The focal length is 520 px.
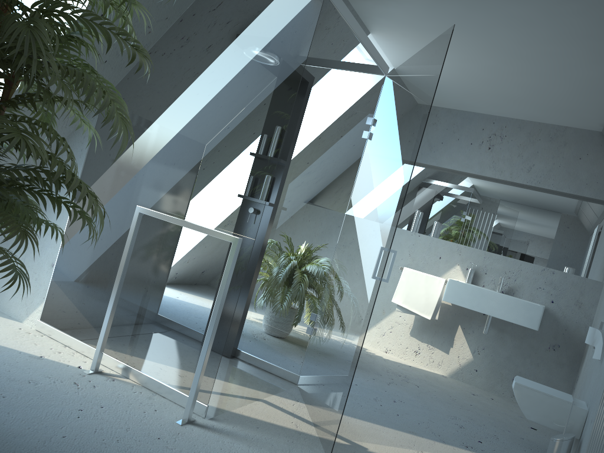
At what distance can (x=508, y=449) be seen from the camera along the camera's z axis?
3.27 metres

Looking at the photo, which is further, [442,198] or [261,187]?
[442,198]

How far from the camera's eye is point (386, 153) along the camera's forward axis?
2.84m

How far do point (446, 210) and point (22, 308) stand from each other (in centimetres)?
380

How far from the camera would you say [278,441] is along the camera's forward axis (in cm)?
242

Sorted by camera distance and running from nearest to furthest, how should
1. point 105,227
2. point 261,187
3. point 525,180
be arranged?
point 261,187 → point 105,227 → point 525,180

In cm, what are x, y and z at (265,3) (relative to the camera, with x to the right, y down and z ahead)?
(-18, -109, 257)

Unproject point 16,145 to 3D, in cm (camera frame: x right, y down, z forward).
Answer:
(-83, -24, 153)

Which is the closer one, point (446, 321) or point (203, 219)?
point (203, 219)

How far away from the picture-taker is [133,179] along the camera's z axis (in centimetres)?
280

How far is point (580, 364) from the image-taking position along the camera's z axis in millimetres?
4445

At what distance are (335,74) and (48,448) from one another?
269 centimetres

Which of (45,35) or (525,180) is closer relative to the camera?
(45,35)

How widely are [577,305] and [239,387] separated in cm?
313

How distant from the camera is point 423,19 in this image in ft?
11.2

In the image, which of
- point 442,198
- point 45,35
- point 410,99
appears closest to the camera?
point 45,35

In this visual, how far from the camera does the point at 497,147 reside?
4946 mm

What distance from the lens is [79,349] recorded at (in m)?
2.82

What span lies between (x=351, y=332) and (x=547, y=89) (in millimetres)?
2690

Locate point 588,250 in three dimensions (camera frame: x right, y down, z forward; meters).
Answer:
(2.54, 0.22, 4.63)

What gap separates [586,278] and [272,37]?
139 inches

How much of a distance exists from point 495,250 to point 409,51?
2.10m

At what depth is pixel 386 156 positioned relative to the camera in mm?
2820
